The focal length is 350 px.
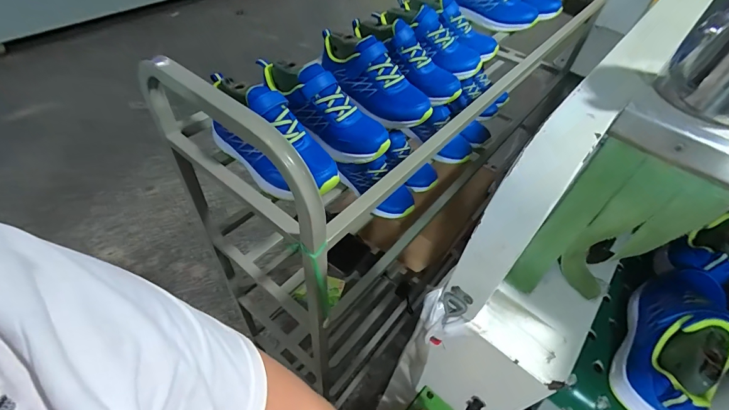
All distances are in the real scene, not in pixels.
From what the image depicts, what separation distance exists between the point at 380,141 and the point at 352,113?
0.053 meters

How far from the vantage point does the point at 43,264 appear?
15.9 centimetres

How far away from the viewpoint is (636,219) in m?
0.342

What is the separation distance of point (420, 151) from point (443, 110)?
34.5 cm

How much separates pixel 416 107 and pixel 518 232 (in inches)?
11.11

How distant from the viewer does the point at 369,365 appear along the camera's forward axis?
3.992ft

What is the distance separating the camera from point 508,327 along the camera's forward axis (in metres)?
0.372

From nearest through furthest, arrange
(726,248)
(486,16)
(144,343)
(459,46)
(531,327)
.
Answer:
(144,343) < (531,327) < (726,248) < (459,46) < (486,16)

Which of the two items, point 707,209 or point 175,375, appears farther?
point 707,209

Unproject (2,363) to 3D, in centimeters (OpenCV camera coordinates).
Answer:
(-13.8, 6.0, 13.5)

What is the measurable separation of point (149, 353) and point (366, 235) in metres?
0.733

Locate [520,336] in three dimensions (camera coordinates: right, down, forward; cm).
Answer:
(16.1, 13.6, 36.7)

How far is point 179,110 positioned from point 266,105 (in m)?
0.174

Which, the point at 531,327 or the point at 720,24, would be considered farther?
the point at 531,327

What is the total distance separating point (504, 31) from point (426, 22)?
30.6 cm

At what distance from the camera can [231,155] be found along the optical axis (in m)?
0.452

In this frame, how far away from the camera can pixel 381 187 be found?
1.449 ft

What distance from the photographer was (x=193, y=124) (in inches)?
19.87

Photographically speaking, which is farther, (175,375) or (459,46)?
(459,46)

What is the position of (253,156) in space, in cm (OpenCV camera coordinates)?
(-13.0, -5.7, 41.5)

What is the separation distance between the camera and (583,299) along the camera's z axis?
399 millimetres

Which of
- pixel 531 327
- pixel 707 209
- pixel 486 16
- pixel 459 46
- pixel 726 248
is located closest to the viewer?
pixel 707 209

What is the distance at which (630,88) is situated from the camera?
309 millimetres
